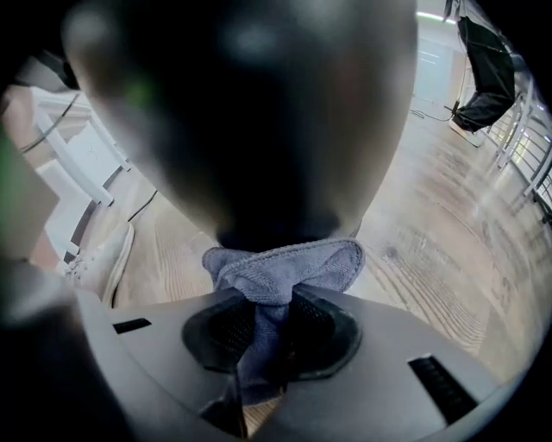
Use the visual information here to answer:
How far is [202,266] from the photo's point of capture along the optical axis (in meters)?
0.155

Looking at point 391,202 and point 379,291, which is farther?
point 391,202

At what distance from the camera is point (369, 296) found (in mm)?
99

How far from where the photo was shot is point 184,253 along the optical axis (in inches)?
6.73

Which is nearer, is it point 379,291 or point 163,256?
point 379,291

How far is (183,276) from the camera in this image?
150 millimetres

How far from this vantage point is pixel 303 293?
7.9 centimetres

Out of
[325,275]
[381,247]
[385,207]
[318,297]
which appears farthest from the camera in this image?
[385,207]

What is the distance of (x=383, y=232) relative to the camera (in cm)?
13.0

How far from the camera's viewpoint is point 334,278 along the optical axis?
0.094 m

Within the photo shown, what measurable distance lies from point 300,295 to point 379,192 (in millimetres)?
186

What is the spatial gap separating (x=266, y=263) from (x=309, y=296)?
0.034 meters

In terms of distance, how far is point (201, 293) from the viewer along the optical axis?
13.3cm

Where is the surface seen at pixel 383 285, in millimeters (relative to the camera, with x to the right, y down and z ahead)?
(108, 66, 100)

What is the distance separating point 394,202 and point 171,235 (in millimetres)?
365

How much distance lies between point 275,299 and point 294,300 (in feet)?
0.048

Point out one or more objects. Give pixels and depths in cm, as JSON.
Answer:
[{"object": "blue-grey cloth", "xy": [285, 267], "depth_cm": 8.5}]

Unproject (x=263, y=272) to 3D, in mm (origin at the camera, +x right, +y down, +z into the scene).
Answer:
(-8, 35, 82)
